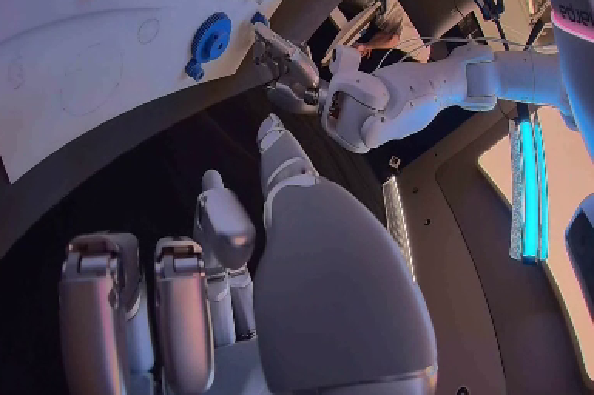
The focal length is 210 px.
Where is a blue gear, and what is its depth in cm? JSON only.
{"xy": [210, 40], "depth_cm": 21.3}
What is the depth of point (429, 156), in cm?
208.7
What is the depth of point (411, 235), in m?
1.699
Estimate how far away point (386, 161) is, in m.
2.376
